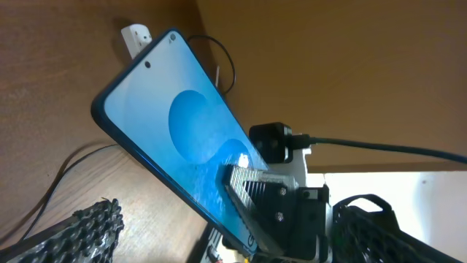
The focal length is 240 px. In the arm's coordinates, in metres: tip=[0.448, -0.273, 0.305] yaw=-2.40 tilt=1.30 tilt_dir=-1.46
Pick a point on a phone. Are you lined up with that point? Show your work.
Phone: at (161, 112)
Going straight down, the gripper lands: left of the image
Error right in the image: about -0.010 m, ignoring height (the point only appears right of the landing spot because of the viewpoint)
Error up in the image: about 0.051 m
Image right, in the arm's axes = (cos(yaw), sin(yaw)) = (cos(-2.40), sin(-2.40)) = (-0.737, -0.675)
Image up, in the arm's axes = (-sin(yaw), cos(yaw)) = (0.675, -0.737)
Move = error right * image right + error up * image up = -0.010 * (-0.737, -0.675) + 0.051 * (0.675, -0.737) = (0.042, -0.031) m
Target = tip + move = (0.448, -0.273) + (0.042, -0.031) = (0.490, -0.304) m
Distance to move = sqrt(0.042^2 + (-0.031)^2) = 0.052 m
Lined up (within 0.02 m)? 0.052 >= 0.02, so no
